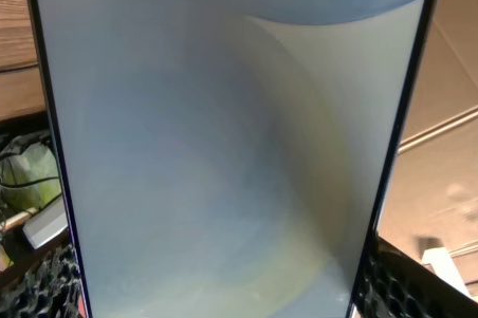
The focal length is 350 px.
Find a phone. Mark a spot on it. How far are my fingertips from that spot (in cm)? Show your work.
Where the fingertips would meet: pixel (222, 250), depth ~ 9.5 cm
Phone: pixel (231, 47), depth ~ 6.6 cm
Forward = object depth - fingertip depth = 6.6 - 9.5 = -2.9 cm
Right of the fingertips ~ 0.2 cm
Down from the fingertips ~ -4.9 cm
Straight-line distance = sqrt(forward**2 + right**2 + down**2) = sqrt((-2.9)**2 + 0.2**2 + (-4.9)**2) = 5.7 cm
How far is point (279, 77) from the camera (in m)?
0.07
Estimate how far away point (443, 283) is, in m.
0.07
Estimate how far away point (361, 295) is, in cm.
9.2
